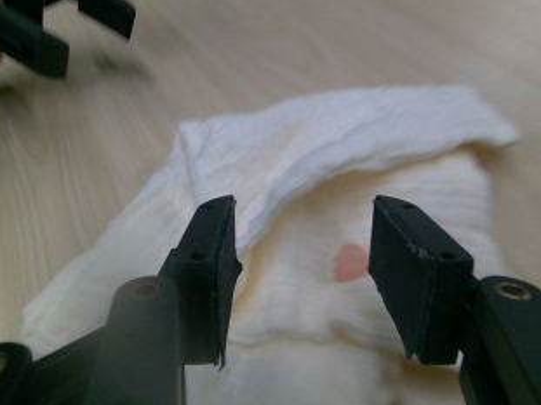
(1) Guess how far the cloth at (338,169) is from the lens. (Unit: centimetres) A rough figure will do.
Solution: 16
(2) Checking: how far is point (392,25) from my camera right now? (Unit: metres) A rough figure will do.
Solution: 0.24
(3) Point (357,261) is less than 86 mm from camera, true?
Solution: no
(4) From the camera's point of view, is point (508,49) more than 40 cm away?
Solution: no
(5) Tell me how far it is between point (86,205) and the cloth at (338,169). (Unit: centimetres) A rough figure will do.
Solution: 14
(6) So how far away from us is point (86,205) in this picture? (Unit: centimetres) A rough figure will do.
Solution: 20
